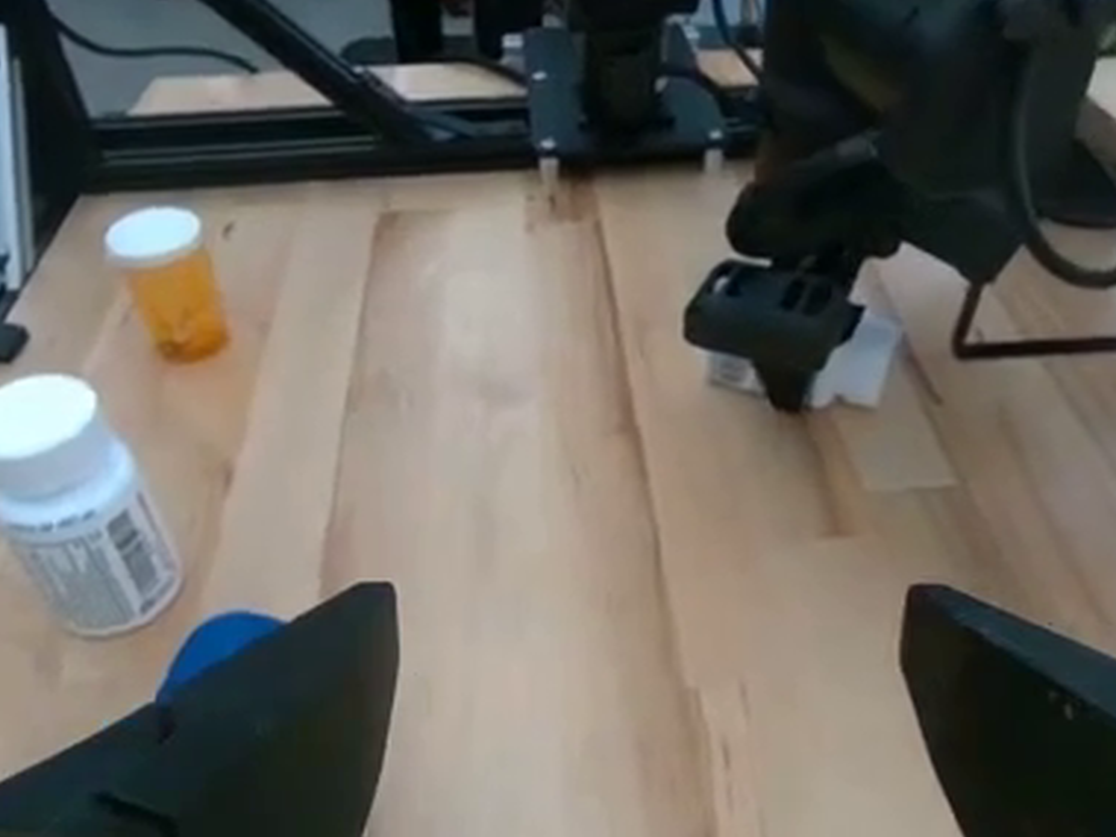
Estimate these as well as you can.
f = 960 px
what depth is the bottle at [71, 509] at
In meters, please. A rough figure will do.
Its depth is about 0.32 meters.
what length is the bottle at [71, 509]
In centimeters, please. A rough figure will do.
Estimated 10 centimeters.
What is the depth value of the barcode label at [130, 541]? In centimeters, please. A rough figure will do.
It's roughly 34 centimeters from the lens.
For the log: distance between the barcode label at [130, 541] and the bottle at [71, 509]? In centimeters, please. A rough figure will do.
Estimated: 3 centimeters.
